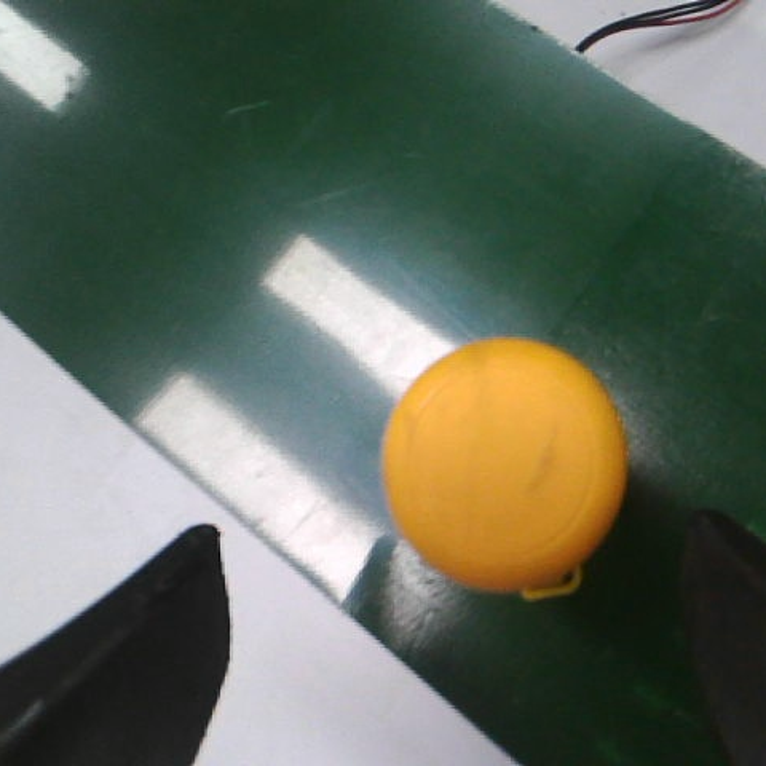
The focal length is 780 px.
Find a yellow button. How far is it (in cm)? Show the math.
Pixel: (506, 450)
Edge pixels: (419, 551), (594, 376)
Span in the image = √((594 - 419)² + (551 - 376)²) = 247 px
Physical span ≈ 3.9 cm
Distance from the camera = focal length · physical span / span in the image = 780 · 3.9 / 247 = 12.3 cm
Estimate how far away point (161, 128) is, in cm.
22.5
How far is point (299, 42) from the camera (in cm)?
22.3
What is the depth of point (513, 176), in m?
0.206
